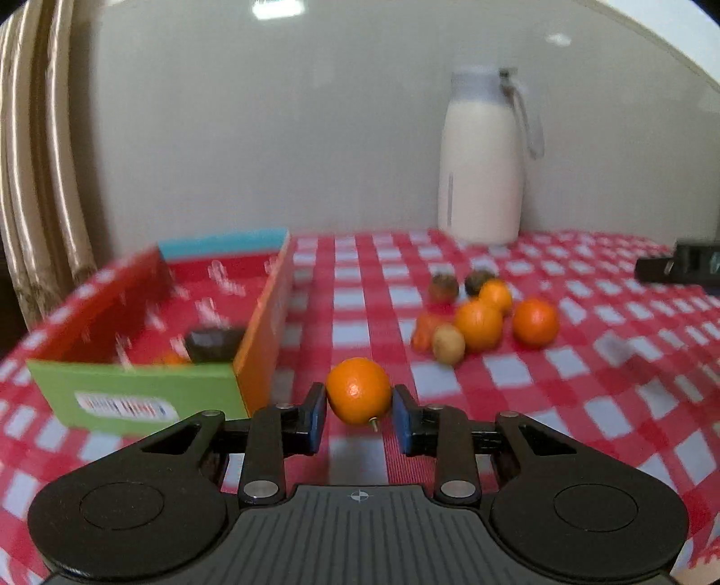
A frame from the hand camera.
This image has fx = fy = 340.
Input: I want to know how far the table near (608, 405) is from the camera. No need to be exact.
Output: 7 inches
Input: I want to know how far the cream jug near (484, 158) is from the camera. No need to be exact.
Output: 15 inches
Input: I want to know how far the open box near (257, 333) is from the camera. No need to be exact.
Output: 7 inches
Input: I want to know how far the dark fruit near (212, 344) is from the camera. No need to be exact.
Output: 7 inches
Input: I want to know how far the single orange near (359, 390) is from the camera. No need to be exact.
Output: 5 inches
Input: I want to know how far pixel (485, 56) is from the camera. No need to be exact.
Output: 17 inches
